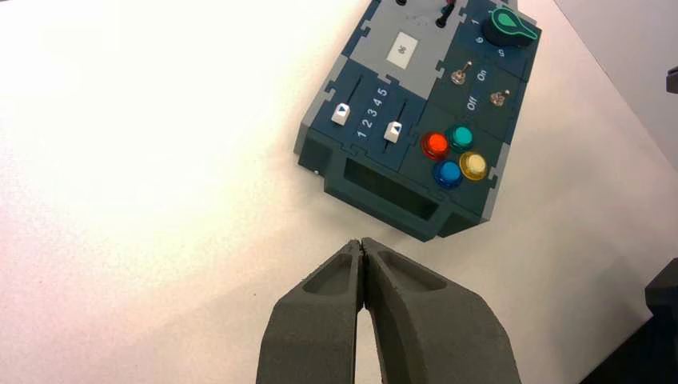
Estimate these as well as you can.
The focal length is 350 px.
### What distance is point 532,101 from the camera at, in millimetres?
Close to 550 mm.

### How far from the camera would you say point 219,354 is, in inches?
Looks like 14.0 in.

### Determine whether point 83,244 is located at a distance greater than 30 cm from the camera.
yes

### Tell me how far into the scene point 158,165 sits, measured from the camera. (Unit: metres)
Approximately 0.394 m.

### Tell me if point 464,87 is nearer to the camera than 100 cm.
yes

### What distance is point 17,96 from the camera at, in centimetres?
Estimated at 38.1 cm.

